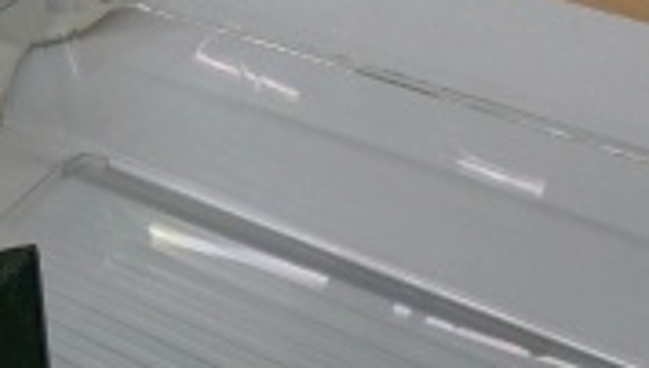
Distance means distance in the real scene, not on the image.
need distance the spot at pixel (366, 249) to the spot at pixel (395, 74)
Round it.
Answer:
11 cm.
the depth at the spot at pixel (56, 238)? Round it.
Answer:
28 cm.
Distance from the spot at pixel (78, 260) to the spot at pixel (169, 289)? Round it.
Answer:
3 cm.
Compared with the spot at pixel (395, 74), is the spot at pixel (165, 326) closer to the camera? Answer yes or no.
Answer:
Yes.
